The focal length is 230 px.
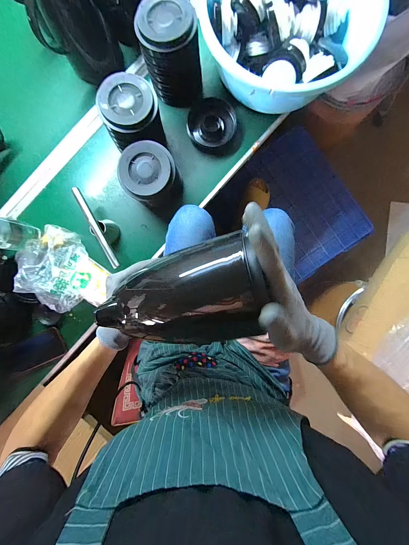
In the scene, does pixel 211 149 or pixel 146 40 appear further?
pixel 211 149

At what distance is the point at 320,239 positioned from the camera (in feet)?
3.111

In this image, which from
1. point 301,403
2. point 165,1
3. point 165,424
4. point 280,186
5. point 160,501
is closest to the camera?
point 160,501

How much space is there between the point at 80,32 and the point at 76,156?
9.68 inches

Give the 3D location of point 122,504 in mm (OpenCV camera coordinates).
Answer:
(-71, 200, 194)

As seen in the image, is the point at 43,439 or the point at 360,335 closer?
the point at 43,439

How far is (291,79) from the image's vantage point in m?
0.489

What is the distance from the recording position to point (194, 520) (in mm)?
175

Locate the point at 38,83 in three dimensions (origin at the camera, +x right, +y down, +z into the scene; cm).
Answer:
(-47.2, -53.7, 63.9)

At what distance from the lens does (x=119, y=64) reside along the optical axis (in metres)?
0.578

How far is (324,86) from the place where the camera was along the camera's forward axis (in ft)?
1.540

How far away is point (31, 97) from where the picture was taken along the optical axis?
0.642 m

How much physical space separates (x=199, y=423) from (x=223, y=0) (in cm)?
77.1

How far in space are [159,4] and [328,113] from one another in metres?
0.907

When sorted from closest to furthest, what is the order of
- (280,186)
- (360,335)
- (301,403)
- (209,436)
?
1. (209,436)
2. (360,335)
3. (280,186)
4. (301,403)

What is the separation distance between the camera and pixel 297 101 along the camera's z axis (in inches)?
20.40

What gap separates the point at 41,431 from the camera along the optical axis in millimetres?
301

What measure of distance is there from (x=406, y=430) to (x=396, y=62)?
1.317m

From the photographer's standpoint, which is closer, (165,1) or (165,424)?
(165,424)

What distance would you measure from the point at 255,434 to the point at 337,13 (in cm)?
86.9

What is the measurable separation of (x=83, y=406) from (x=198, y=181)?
53.2cm

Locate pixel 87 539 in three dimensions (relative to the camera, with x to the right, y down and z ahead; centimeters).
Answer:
(-9.0, 20.4, 17.2)

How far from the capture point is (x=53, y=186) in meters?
0.572
